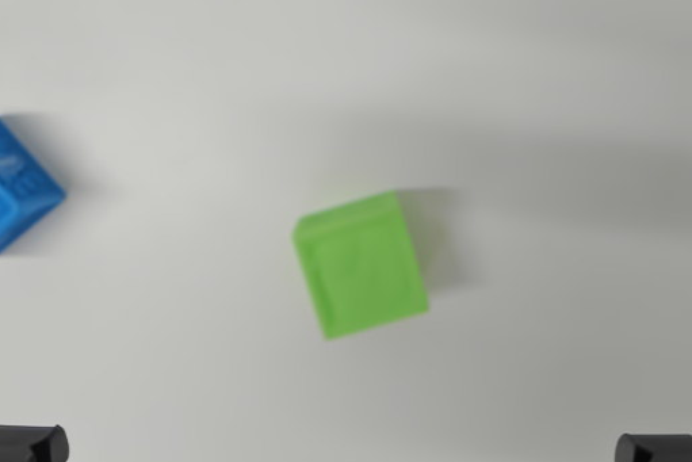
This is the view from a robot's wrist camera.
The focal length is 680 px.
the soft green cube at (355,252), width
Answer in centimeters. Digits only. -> 5.3
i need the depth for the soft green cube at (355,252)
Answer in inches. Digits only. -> 12.8
